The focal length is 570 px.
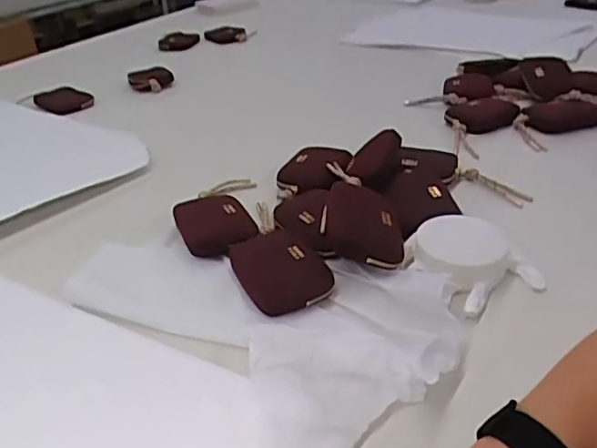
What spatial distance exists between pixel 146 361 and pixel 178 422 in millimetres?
75

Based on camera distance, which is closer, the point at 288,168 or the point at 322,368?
the point at 322,368

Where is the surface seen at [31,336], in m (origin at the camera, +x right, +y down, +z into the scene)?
(-0.252, 0.106, 0.538)

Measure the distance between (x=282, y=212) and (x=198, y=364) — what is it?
24.6 cm

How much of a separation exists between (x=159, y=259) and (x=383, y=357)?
0.28 metres

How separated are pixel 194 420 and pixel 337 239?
0.816ft

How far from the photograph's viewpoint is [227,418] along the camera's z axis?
0.43 meters

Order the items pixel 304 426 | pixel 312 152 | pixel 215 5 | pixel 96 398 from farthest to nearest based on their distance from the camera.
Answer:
pixel 215 5 → pixel 312 152 → pixel 96 398 → pixel 304 426

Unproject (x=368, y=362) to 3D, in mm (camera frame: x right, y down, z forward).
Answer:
(59, 117, 481)

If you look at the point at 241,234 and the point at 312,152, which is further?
the point at 312,152

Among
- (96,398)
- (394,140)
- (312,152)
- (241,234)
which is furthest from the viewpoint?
(312,152)

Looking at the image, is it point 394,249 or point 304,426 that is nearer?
point 304,426

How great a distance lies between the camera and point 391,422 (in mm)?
436

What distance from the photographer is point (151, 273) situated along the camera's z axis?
1.977 feet

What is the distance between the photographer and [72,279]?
23.47 inches

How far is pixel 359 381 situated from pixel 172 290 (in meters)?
0.22

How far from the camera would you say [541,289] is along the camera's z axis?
565 millimetres

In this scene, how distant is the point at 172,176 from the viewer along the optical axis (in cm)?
152.4

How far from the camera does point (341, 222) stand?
0.62 metres

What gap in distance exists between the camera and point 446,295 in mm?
557

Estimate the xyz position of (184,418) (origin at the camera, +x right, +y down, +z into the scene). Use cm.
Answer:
(-8.8, 15.0, 44.1)

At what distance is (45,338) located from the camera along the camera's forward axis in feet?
1.75

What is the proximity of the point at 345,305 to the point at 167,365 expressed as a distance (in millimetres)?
177
